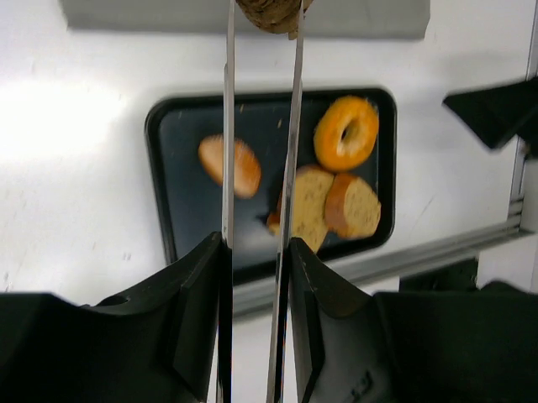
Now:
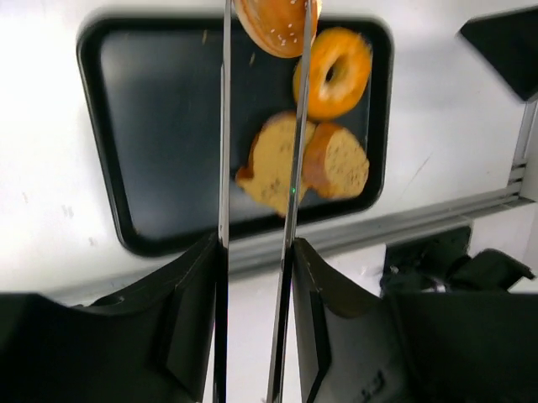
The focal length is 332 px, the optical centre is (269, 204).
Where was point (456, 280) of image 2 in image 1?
hidden
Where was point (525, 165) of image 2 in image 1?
[523, 200]
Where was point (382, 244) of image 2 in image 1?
[396, 277]
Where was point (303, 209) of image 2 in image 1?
[325, 248]
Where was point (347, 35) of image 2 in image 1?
[358, 102]
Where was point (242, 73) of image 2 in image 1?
[271, 135]
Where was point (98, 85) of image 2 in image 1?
[158, 152]
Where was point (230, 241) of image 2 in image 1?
[263, 279]
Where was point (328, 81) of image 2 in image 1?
[343, 139]
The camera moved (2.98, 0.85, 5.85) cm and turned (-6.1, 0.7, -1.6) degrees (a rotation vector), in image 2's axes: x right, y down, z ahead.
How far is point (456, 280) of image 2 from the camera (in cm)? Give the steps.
In image 1: hidden, so can't triangulate
Estimated depth ≈ 47.0 cm
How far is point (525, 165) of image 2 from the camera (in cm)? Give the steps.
In image 1: (523, 200)
Lens distortion: small
Without the rotation = (523, 200) rotated by (6.1, -0.7, 1.6) degrees = (519, 172)
Shift in y = 172 − 165 = 7 px, too small to triangulate
Estimated depth ≈ 62.8 cm
